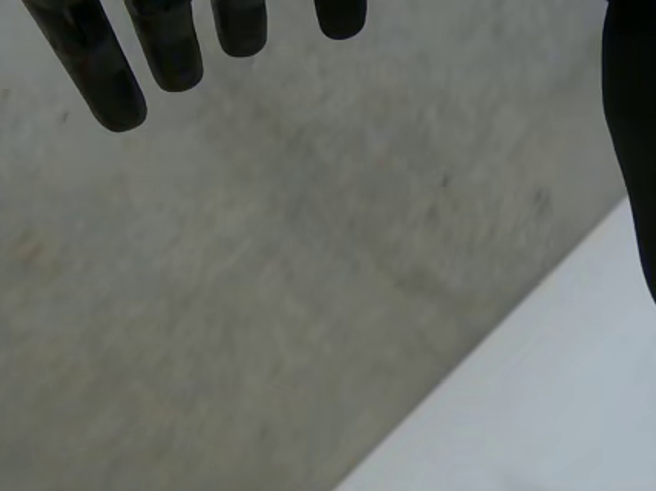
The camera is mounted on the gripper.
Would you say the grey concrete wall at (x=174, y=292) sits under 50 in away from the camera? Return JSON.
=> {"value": true}
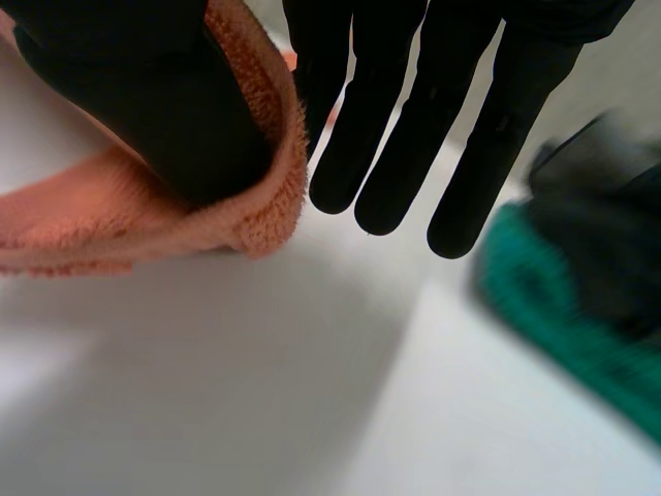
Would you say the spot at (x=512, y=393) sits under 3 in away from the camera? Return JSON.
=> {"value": false}
